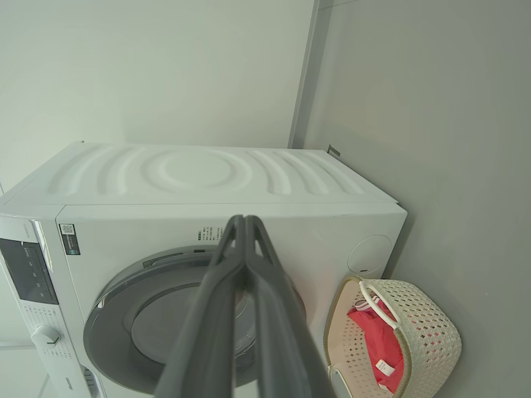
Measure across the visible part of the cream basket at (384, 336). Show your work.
Real size: about 27.8 cm
Opposite edges: (324, 336), (459, 336)
Size in the image = 459 - 324 = 135 px
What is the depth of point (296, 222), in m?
0.53
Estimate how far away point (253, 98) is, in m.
1.00
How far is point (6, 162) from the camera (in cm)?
97.2
